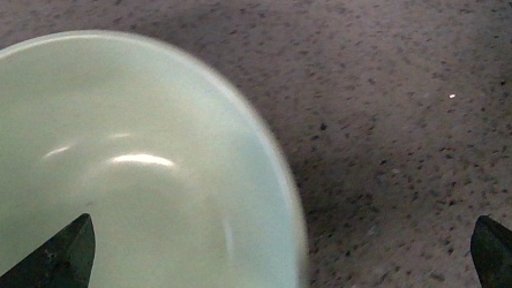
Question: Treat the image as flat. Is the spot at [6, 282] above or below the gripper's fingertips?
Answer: below

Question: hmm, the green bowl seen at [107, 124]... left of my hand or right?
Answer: left

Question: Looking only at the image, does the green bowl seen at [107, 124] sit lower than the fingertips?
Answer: no

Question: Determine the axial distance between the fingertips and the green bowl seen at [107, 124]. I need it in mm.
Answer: 54

